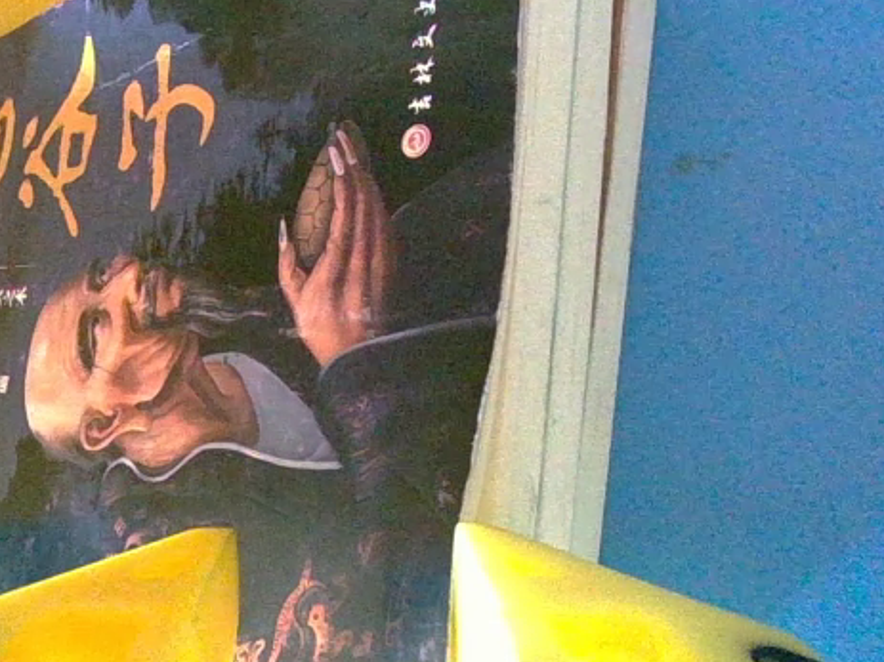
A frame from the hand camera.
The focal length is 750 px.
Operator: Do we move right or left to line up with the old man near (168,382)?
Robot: Left
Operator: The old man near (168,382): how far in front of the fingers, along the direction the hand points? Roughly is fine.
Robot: Approximately 4 centimetres
